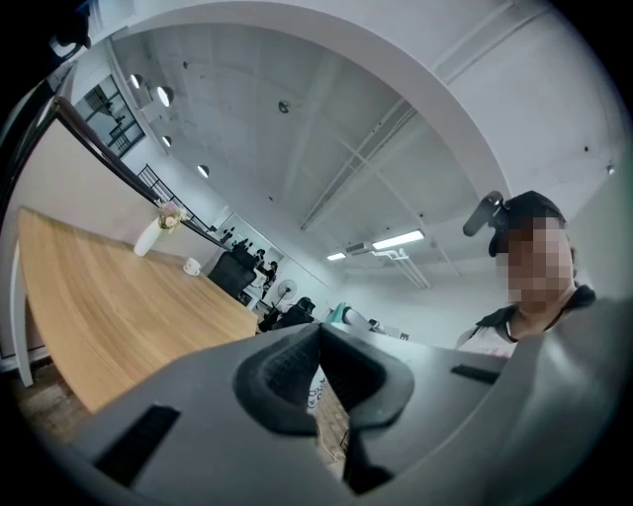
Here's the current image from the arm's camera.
Tell me the distance from the viewpoint to the spot at (221, 314). Use meters.
Answer: Roughly 0.69 m.
Tell me if the spot at (248, 327) is nearer to the camera than 2 m. Answer yes or no.
Answer: Yes.
I'd like to know the distance between the spot at (320, 224) and the spot at (248, 327). Use meters.
Answer: Roughly 4.39 m.
The spot at (320, 224) — depth, in meters?
Answer: Roughly 4.95 m.
Find the distance between the spot at (282, 279) and the camera. Use meters.
Answer: Roughly 5.12 m.
Depth reading at the spot at (410, 226), in meters?
Answer: Roughly 2.77 m.
How much distance separates the camera from the spot at (206, 214), in meters?
Answer: Roughly 4.68 m.
